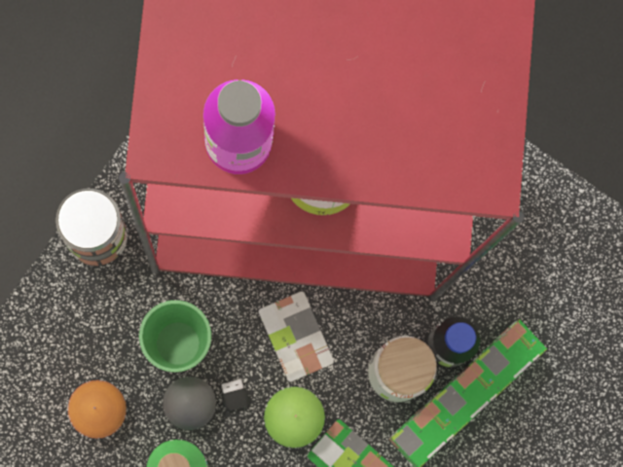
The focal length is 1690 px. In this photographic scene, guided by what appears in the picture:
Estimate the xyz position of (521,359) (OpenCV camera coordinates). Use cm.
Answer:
(22.6, 13.6, 182.2)

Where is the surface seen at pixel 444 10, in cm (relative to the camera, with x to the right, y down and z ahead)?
(10.5, -17.6, 133.1)

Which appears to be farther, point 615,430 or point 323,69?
point 615,430

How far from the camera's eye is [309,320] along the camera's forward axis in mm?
1855

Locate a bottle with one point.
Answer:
(454,341)

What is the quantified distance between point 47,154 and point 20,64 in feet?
0.506

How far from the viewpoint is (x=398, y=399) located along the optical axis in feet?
5.881

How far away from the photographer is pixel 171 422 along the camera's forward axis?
5.901 ft

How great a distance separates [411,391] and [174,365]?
26.1 centimetres

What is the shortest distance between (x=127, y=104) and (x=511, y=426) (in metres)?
1.114

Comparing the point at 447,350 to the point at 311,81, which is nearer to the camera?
the point at 311,81

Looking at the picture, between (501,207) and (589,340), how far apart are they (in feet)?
1.954

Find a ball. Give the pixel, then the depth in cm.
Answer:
[189, 403], 177.9 cm

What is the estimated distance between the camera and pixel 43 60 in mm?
2745

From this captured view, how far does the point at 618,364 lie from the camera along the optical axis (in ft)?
6.118

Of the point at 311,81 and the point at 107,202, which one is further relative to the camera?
the point at 107,202

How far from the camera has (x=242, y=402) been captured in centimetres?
182.7

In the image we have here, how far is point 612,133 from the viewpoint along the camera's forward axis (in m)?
2.773

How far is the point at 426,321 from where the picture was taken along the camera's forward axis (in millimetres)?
1861
